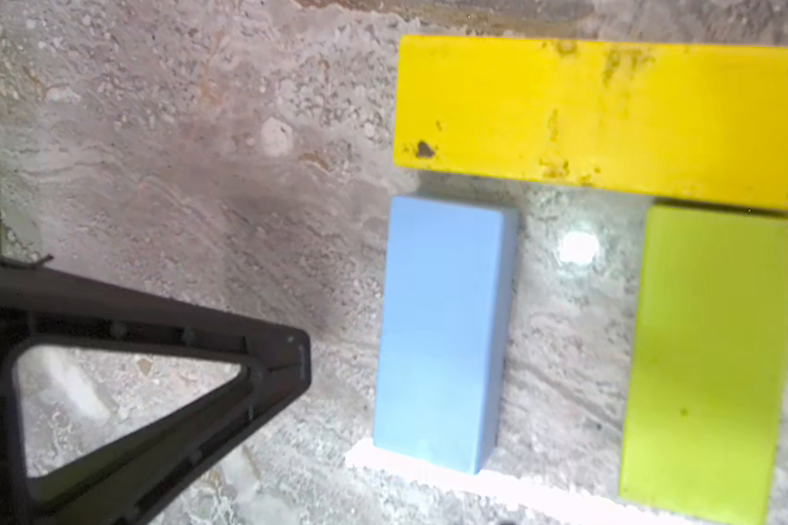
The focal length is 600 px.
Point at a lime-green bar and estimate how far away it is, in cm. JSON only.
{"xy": [724, 261], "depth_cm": 11.9}
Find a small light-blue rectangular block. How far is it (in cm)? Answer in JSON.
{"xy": [452, 242], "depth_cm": 13.8}
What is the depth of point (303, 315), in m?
0.170
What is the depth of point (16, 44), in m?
0.196
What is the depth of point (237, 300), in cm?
17.7
